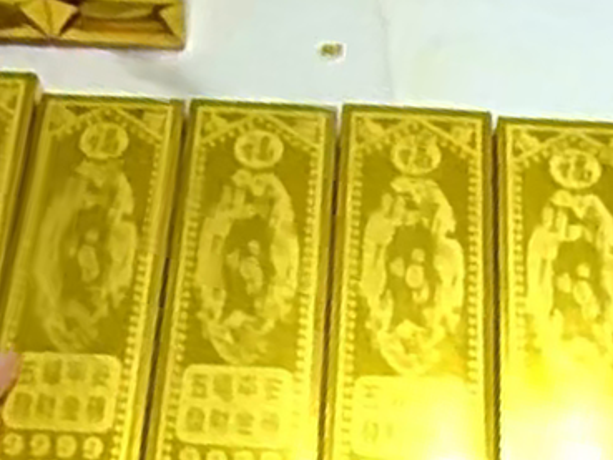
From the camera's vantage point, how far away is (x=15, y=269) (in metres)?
0.52

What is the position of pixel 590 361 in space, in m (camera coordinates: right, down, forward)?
(0.109, 0.050, 0.496)

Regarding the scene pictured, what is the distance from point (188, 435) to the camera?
0.48 m

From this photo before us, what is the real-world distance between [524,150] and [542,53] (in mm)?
93

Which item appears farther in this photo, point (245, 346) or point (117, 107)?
point (117, 107)

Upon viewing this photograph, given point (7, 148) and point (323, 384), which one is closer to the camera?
point (323, 384)

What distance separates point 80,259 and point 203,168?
0.07m

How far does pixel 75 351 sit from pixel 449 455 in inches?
5.89

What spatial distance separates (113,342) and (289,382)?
7.1 centimetres

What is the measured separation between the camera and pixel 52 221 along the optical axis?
52.8 centimetres

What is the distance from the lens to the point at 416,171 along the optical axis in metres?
0.54

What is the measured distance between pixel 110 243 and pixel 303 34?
0.16m

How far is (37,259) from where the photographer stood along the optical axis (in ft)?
1.71

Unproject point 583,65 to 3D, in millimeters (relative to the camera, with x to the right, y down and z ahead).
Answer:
(130, -77, 612)

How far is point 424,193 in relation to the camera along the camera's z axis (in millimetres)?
531

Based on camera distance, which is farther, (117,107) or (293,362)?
(117,107)

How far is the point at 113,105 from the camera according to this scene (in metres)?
0.56

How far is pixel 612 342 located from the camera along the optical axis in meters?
0.50

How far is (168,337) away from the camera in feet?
1.66

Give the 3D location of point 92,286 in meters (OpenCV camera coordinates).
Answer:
(-0.086, 0.023, 0.516)

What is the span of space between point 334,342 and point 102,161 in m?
0.13
